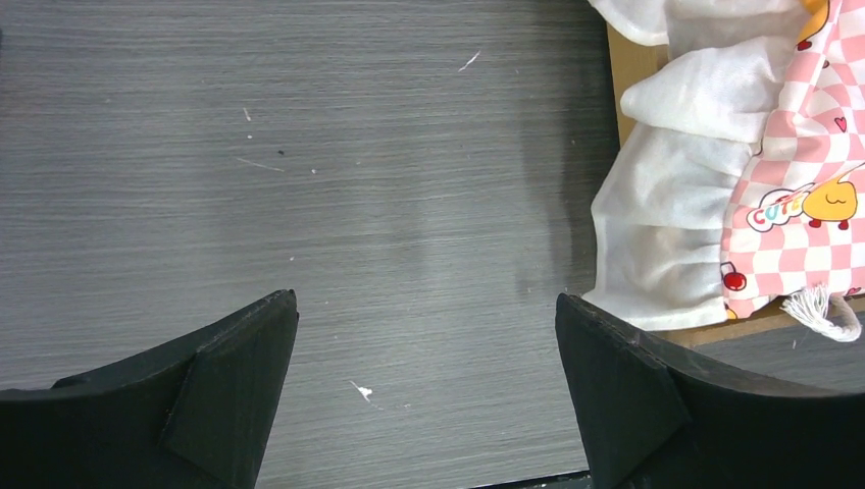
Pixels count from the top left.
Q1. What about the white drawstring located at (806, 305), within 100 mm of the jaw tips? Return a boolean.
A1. False

